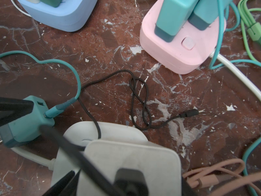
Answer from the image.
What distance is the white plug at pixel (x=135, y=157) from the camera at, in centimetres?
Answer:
Maybe 6 centimetres.
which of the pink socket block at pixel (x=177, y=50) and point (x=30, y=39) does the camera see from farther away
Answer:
My answer is point (x=30, y=39).
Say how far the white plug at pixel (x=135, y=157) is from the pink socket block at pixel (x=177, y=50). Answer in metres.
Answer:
Around 0.13 metres.
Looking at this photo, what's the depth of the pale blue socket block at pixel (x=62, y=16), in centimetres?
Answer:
Its depth is about 14 centimetres.
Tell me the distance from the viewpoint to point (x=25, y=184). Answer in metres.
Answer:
Around 0.13 metres.
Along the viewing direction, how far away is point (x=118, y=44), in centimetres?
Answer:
Estimated at 18 centimetres.
